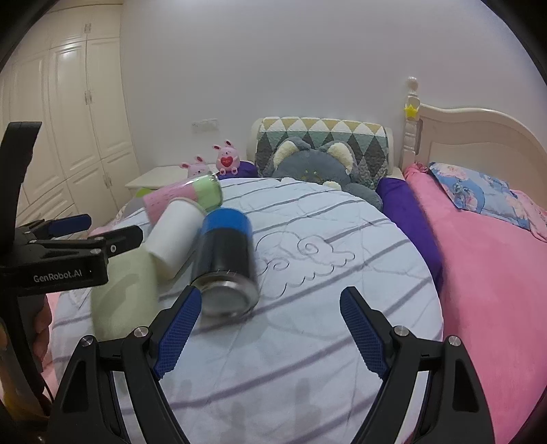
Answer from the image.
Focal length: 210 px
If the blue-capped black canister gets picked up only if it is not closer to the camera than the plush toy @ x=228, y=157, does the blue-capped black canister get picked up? No.
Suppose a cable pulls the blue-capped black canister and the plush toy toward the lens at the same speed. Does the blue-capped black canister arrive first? Yes.
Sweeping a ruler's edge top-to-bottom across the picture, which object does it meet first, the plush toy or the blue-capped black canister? The plush toy.
